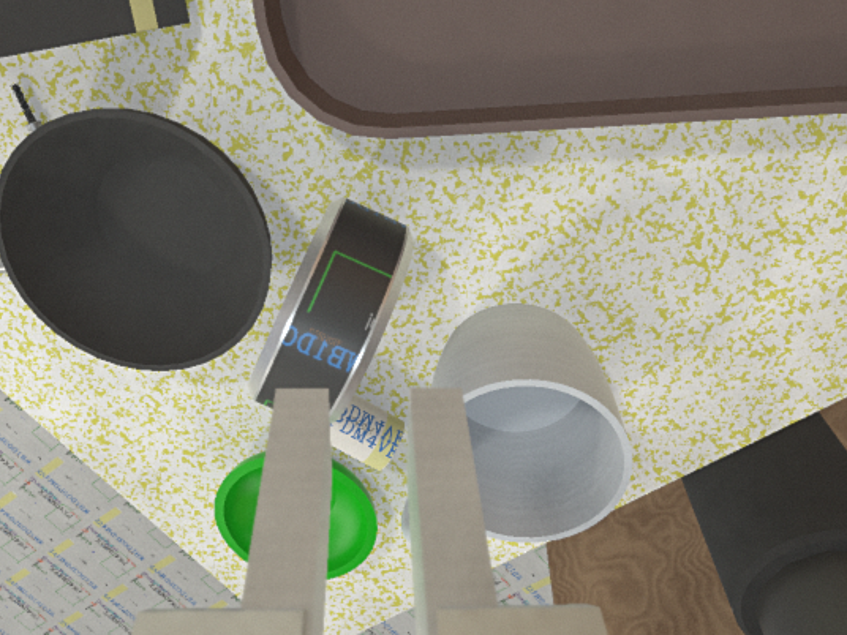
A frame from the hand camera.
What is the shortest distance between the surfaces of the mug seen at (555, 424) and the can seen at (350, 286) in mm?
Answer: Approx. 34 millimeters.
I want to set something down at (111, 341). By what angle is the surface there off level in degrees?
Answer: Approx. 74°.
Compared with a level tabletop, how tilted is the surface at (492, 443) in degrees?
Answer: Approx. 82°.
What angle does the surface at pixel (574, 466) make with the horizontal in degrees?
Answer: Approx. 87°.
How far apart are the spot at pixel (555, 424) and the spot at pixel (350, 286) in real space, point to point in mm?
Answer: Approx. 147 millimeters.
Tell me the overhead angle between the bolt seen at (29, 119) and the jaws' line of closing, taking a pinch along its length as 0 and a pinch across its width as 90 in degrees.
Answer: Approx. 73°.
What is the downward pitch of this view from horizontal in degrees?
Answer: Approx. 60°.
